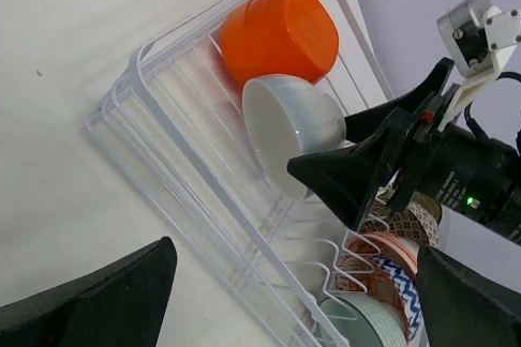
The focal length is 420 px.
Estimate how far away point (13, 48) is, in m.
0.291
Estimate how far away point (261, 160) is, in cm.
39.9
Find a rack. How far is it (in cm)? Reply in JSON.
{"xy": [168, 127], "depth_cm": 25.2}
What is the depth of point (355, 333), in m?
0.418
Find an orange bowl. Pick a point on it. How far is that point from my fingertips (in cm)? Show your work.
Where the fingertips would meet: pixel (294, 252), depth: about 14.9 cm
Orange bowl: pixel (281, 33), depth: about 39.5 cm
Forward = object depth - fingertip depth = 39.5 - 14.9 = 24.6 cm
Right of the fingertips: about -2.2 cm
Down from the fingertips: about -17.8 cm
Total distance = sqrt(forward^2 + right^2 + down^2) = sqrt(24.6^2 + (-2.2)^2 + (-17.8)^2) = 30.4 cm
